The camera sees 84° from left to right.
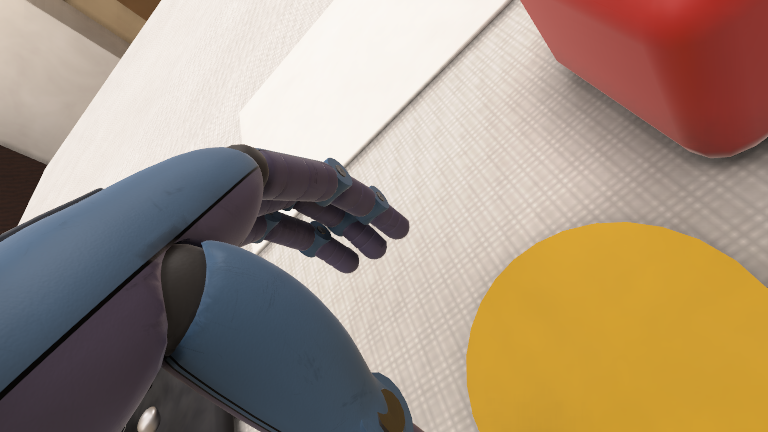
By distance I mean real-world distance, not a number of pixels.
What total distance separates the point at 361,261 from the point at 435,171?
8.6cm

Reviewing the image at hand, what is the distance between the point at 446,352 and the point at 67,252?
20.4cm

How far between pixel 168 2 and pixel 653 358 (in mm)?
2355

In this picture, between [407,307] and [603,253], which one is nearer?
[603,253]

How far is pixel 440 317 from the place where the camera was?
25.2 cm

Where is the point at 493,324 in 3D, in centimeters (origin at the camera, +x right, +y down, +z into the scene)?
(4.8, 4.7, 18.6)

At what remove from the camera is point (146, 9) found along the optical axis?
3275 millimetres

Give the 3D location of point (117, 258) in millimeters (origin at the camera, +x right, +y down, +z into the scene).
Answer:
(-45, 7, 72)

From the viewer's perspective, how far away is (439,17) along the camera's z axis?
14.98 inches

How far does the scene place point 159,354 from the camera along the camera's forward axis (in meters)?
0.074

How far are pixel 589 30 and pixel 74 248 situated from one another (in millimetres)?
187

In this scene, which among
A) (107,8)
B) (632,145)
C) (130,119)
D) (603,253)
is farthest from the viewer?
(107,8)

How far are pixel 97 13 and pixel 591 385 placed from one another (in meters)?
4.143

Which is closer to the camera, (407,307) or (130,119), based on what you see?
(407,307)

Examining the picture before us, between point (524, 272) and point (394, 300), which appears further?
point (394, 300)

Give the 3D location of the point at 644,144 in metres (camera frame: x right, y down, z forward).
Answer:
(0.131, -0.036, 0.215)

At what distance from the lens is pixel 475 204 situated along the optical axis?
27.0 cm

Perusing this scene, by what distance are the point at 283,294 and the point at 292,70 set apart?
52.8 centimetres

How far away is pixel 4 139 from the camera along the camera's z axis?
3304 mm

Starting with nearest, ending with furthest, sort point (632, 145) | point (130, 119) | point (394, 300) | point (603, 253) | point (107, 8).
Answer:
point (603, 253)
point (632, 145)
point (394, 300)
point (130, 119)
point (107, 8)

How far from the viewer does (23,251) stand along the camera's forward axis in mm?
67

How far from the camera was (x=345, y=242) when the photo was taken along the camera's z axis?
342 millimetres

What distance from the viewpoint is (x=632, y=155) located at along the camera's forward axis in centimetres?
21.6
